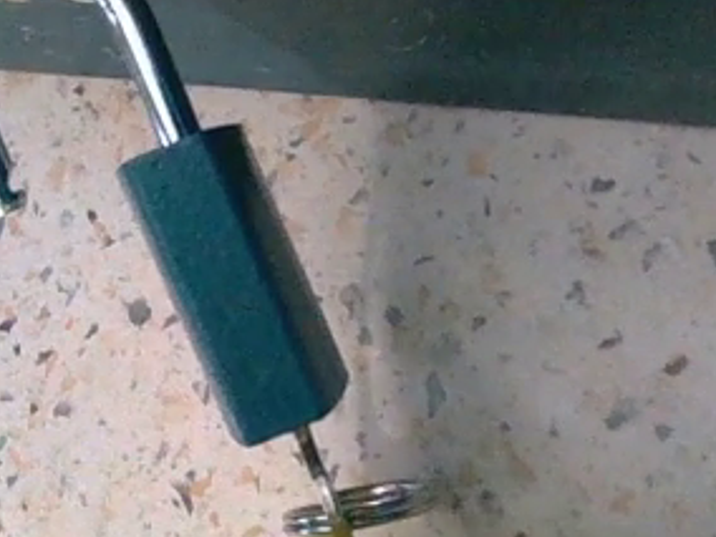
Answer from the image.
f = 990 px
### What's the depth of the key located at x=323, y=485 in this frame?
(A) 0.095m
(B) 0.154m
(A)

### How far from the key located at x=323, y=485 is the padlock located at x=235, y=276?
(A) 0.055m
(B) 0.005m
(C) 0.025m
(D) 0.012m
(C)

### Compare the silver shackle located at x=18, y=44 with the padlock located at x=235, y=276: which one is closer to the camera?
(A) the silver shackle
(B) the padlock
(B)

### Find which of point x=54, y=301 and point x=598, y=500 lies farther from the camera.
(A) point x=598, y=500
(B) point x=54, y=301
(B)

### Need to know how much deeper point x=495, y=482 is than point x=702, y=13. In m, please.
0.023m

